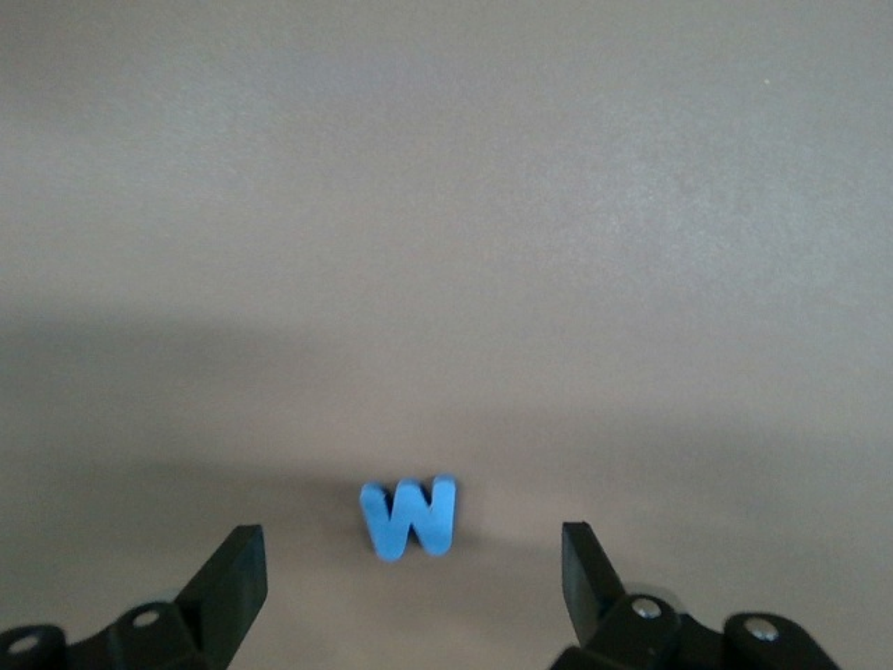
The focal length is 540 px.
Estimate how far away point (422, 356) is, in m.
0.220
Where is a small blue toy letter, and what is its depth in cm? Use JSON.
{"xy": [410, 510], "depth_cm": 21.9}
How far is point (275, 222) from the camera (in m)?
0.211
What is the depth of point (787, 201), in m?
0.219
